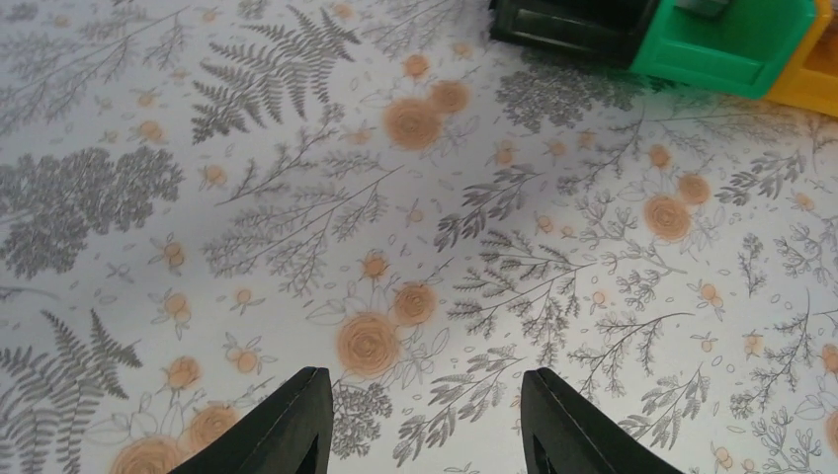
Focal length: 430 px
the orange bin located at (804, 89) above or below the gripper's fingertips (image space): Above.
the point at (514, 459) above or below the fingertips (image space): Below.
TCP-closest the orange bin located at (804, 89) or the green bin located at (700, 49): The green bin.
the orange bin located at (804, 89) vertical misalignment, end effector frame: 0.032 m up.
